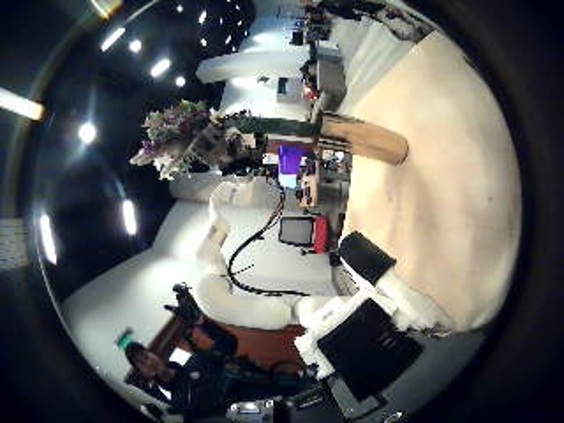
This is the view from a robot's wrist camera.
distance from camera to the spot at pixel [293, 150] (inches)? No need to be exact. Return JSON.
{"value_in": 71}
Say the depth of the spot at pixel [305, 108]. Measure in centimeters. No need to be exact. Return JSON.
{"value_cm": 366}
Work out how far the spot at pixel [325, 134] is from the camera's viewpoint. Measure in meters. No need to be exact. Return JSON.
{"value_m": 0.29}
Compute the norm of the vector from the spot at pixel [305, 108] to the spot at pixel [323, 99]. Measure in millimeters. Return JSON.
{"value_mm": 1746}
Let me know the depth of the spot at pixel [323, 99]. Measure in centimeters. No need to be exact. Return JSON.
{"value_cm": 221}
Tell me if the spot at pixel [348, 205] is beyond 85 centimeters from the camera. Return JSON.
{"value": false}
